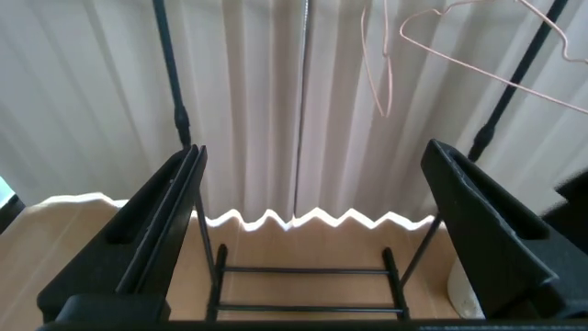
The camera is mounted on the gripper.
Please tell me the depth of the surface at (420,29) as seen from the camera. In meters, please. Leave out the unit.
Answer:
0.95
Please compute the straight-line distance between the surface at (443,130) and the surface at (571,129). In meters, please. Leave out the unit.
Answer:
0.49
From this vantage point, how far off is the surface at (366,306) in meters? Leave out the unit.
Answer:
1.24
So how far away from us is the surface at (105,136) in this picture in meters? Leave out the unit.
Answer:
1.25
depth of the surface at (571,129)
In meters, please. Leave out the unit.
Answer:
1.18
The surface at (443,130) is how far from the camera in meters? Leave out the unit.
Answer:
1.21
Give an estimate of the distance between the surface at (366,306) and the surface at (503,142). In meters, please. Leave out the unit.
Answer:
0.87
